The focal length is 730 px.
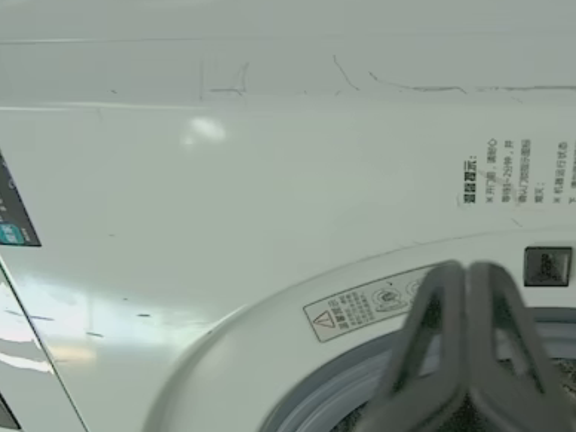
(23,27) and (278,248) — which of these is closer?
(278,248)

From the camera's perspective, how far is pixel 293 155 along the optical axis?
287 millimetres

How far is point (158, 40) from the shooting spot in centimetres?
32.6

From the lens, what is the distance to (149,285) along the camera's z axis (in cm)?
34.4

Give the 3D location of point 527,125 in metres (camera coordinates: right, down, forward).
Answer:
(0.087, -0.034, 0.260)

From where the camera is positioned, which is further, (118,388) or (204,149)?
(118,388)

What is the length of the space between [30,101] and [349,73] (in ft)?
0.389

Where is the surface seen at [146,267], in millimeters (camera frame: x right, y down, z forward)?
(-60, 23, 338)

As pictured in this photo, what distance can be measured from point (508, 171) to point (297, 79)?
0.286 feet

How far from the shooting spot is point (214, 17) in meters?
0.340

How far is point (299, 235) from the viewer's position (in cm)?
31.0

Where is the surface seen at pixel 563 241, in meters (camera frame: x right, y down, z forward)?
(0.121, 0.011, 0.308)

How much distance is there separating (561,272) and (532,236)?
26 millimetres

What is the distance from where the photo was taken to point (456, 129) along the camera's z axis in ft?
0.875

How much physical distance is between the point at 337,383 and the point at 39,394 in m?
0.154

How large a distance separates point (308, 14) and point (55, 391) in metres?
0.232

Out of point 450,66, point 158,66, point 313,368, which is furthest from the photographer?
point 313,368

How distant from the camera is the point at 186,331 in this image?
0.359 m

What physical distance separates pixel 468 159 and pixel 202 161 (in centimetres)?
10.3

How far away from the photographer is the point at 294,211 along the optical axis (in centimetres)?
30.4

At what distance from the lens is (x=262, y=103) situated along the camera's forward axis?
279mm

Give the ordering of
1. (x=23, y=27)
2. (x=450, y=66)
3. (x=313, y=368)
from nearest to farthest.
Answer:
(x=450, y=66), (x=23, y=27), (x=313, y=368)

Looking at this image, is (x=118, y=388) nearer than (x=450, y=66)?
No
